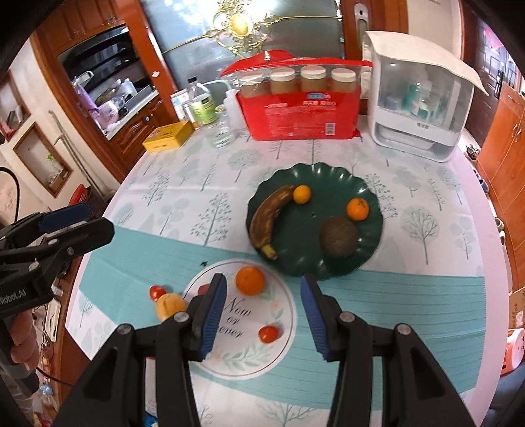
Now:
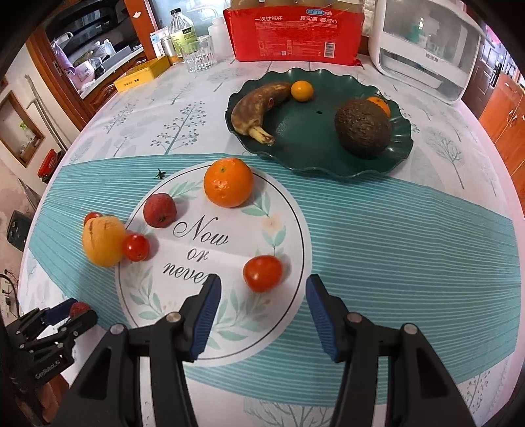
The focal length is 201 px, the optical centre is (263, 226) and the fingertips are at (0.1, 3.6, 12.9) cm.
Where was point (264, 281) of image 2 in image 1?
[269, 338]
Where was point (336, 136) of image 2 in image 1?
[319, 247]
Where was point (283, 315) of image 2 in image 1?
[279, 354]
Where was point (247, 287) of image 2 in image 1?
[260, 340]
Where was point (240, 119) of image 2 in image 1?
[255, 238]
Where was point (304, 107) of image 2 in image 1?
[303, 209]
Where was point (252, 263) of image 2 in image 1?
[263, 330]
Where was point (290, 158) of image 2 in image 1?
[289, 262]
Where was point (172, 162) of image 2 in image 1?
[210, 254]
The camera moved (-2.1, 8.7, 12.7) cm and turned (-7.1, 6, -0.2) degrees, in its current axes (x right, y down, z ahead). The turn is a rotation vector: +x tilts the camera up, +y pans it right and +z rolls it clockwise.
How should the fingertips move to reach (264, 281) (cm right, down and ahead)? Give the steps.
Match in image 1: (269, 338)
Lens distortion: too large to triangulate
Estimated depth ~ 13.7 cm
Right of the camera ~ 0.1 cm
Down from the camera ~ 3.9 cm
From the fingertips = (right, down, depth) - fingertips = (0.1, 3.9, 13.7) - (0.1, 3.6, 12.9) = (0.0, 0.3, 0.8) cm
Between the fingers? maybe
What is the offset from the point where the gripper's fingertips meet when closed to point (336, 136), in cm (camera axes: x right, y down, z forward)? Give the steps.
Match in image 1: (319, 247)
Lens distortion: too large to triangulate
Estimated depth ~ 20.6 cm
Right of the camera ~ 8.5 cm
Down from the camera ~ -10.4 cm
From the fingertips = (right, down, depth) - fingertips = (8.5, -10.4, 20.6) - (0.1, 3.6, 12.9) = (8.4, -14.0, 7.7) cm
Between the fingers? no
